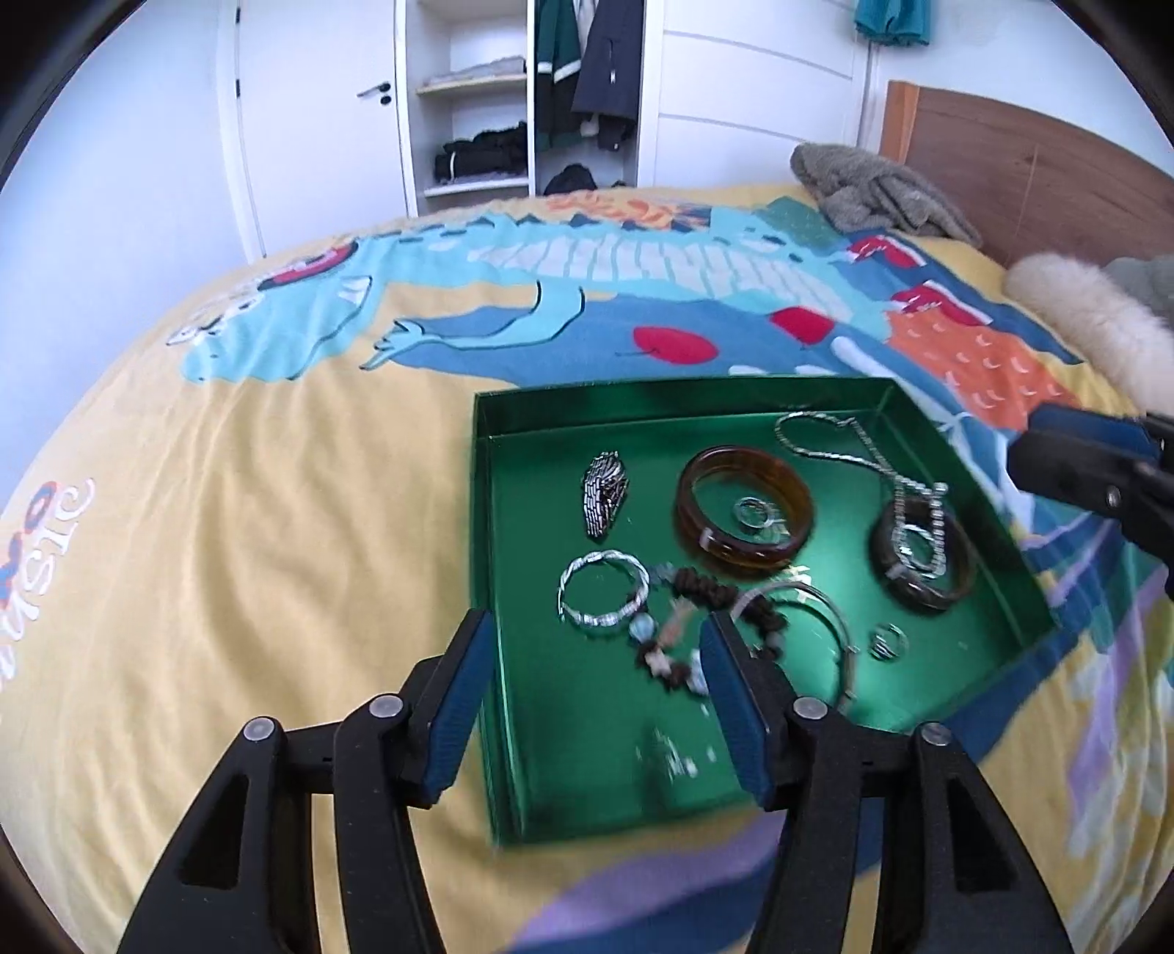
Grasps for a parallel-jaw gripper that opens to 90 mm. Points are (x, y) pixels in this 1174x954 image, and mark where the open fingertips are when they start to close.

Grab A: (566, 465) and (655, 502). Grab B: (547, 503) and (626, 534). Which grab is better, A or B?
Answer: A

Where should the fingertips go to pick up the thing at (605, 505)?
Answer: [[569, 476], [643, 504]]

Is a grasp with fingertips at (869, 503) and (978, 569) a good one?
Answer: Yes

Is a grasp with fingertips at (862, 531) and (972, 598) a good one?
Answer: Yes

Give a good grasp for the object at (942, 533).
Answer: [[875, 499], [977, 589]]

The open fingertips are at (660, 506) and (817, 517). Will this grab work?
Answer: Yes

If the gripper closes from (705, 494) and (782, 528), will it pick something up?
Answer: No

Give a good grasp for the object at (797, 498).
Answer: [[667, 478], [819, 545]]

